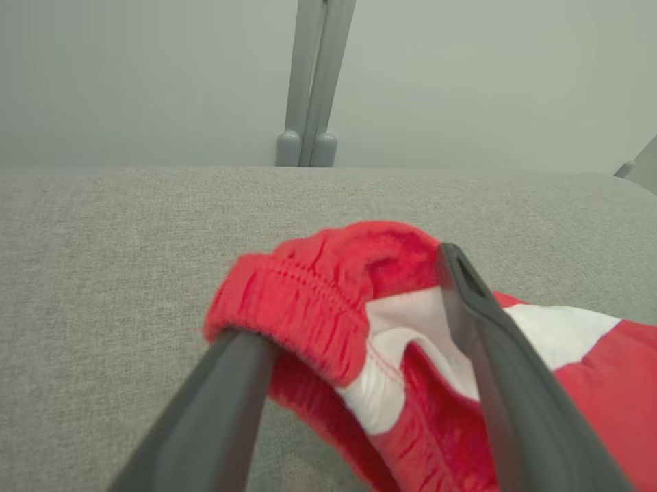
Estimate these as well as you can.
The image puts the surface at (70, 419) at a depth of 146 millimetres.
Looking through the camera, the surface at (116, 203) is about 236 millimetres away.
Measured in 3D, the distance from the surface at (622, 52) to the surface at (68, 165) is 1018 millimetres.
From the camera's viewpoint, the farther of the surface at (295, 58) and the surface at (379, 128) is the surface at (379, 128).
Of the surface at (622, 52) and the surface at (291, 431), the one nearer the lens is the surface at (291, 431).
